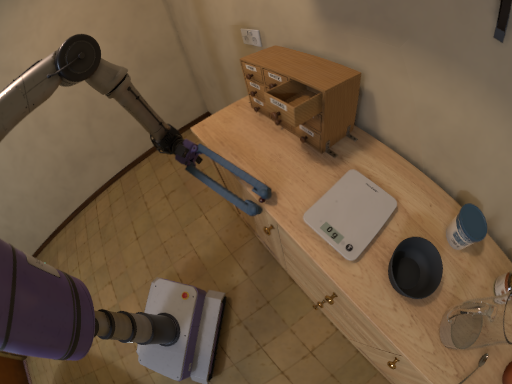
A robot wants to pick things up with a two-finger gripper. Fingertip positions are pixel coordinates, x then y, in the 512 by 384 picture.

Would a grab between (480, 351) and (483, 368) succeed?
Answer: Yes

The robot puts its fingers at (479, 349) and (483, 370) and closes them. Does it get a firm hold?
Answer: Yes

